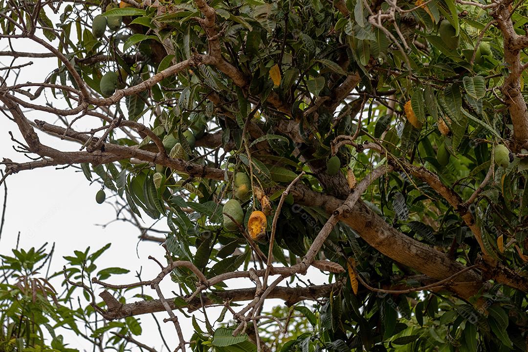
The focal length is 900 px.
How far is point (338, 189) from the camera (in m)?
3.041
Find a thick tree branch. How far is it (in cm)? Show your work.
Pixel: (225, 294)
Edge pixels: (106, 313), (339, 286)
Apparent span = √((339 - 106)² + (313 - 286)²) = 235 px
Physical span ≈ 79.2 cm
Depth = focal length × physical span / apparent span = 900 × 79.2 / 235 = 303.3 cm
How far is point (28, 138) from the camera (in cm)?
233.9
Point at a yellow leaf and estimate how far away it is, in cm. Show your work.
Pixel: (352, 275)
Edge pixels: (349, 258), (356, 294)
Apparent span = √((356 - 349)² + (294 - 258)²) = 37 px
Physical span ≈ 12.4 cm
Depth = focal length × physical span / apparent span = 900 × 12.4 / 37 = 301.6 cm
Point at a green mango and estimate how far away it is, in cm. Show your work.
Pixel: (233, 213)
Edge pixels: (231, 231), (233, 199)
Apparent span = √((233 - 231)² + (231 - 199)²) = 32 px
Physical span ≈ 9.0 cm
Depth = focal length × physical span / apparent span = 900 × 9.0 / 32 = 253.1 cm
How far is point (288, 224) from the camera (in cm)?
300.2
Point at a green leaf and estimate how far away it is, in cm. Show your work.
Pixel: (125, 12)
Edge pixels: (102, 13), (145, 11)
Apparent span = √((145 - 102)² + (13 - 11)²) = 43 px
Physical span ≈ 13.1 cm
Depth = focal length × physical span / apparent span = 900 × 13.1 / 43 = 274.2 cm
